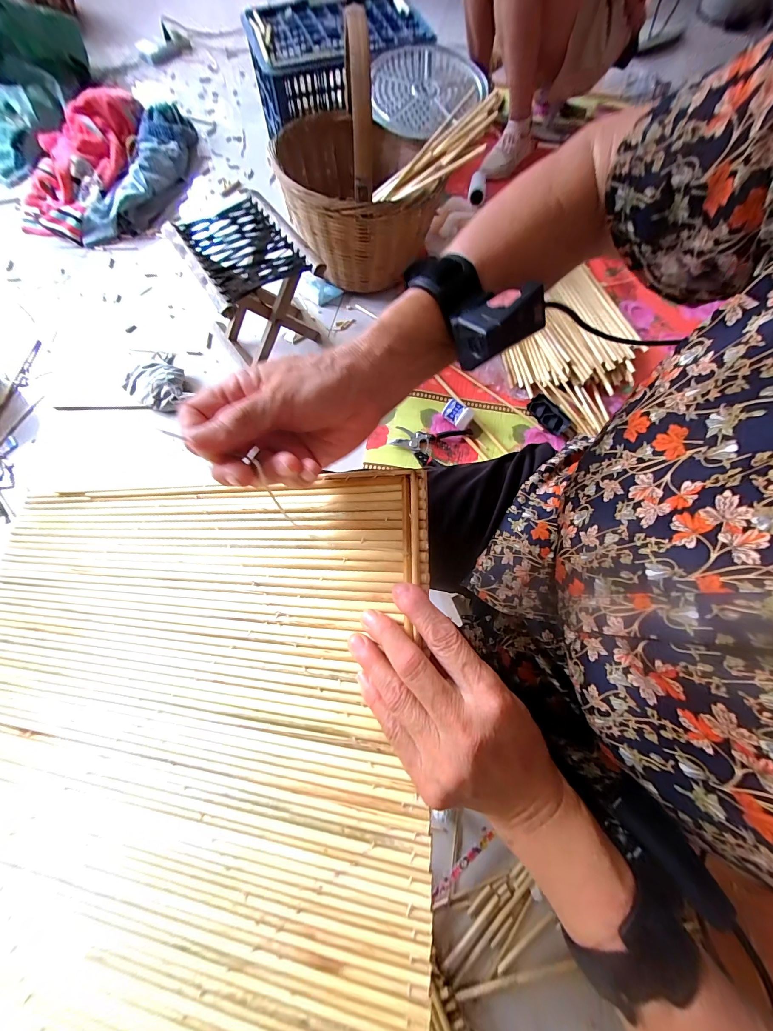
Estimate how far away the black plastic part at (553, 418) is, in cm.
82.5
